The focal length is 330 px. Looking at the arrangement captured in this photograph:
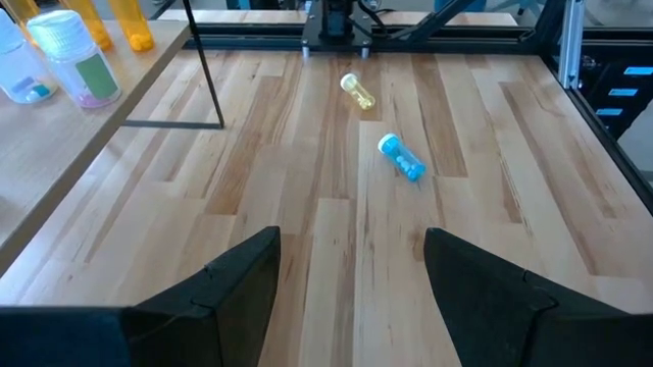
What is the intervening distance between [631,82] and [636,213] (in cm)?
39.2

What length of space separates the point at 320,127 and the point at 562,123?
0.34m

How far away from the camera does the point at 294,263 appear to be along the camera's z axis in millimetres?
328

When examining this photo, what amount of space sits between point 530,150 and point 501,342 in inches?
16.94

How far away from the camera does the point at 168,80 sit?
0.56 metres

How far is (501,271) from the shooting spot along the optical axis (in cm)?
7.4

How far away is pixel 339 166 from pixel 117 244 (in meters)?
0.26

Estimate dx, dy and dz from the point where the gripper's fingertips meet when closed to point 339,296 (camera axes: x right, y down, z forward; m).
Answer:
(0.000, 0.083, 0.196)

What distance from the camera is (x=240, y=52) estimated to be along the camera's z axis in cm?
61.9

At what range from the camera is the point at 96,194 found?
0.39m

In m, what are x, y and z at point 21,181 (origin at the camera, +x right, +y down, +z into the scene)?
(-0.194, -0.003, 0.207)

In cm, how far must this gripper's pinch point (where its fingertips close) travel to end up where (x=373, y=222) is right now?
25.3

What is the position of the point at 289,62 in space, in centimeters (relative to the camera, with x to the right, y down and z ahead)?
(-7.0, -22.1, 58.9)

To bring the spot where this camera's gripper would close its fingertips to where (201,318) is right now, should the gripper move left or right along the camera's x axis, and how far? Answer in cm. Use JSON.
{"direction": "left", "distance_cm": 3.1}

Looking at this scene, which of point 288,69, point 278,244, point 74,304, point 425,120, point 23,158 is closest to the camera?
point 278,244

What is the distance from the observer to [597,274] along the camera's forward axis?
31.2 cm

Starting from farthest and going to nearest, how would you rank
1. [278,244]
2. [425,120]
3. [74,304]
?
[425,120] > [74,304] > [278,244]

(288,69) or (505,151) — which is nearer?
(505,151)

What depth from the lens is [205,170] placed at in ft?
1.36

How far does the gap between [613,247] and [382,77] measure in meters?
0.38

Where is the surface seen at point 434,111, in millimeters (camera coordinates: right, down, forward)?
(155, -110, 485)

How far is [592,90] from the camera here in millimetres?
614

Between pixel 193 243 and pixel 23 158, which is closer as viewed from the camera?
pixel 23 158

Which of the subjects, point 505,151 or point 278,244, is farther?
point 505,151

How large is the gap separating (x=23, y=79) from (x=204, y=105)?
0.26 metres

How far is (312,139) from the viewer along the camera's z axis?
450 mm

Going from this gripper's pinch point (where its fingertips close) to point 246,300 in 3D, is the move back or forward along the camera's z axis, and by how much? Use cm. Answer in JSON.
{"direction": "back", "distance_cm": 3.8}
